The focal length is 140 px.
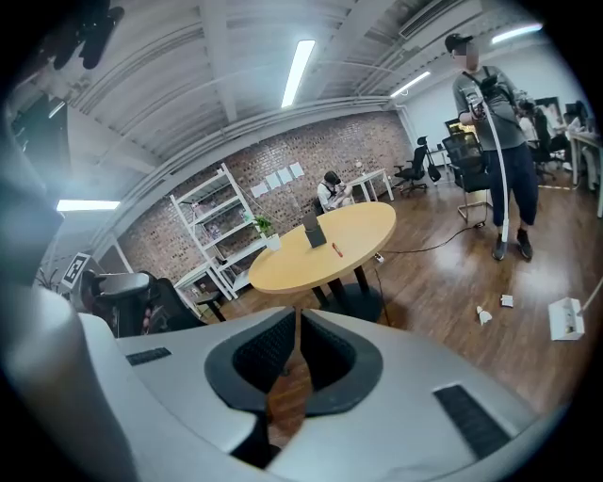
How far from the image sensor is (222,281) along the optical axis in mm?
2119

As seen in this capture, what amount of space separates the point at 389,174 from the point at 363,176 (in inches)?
53.82

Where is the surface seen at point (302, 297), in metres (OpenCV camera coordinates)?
(0.040, 0.657, 1.545)

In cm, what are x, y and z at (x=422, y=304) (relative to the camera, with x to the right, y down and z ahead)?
(86.8, 46.1, 76.4)

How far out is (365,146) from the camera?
3.070 m

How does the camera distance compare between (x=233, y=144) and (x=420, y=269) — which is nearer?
(x=420, y=269)

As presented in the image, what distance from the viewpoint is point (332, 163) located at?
290.2 centimetres

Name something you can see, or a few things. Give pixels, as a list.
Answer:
- person [491,113]

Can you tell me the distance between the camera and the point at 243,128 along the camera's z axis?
6.609ft

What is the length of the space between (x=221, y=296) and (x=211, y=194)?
77.80 inches

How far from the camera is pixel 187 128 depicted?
5.341 ft

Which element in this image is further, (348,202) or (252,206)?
(252,206)

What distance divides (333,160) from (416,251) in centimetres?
257.5

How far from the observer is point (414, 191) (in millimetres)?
2621

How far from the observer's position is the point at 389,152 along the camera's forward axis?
330.5 centimetres

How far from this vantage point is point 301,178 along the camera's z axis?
9.134ft

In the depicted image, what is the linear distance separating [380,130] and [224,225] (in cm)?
472.4
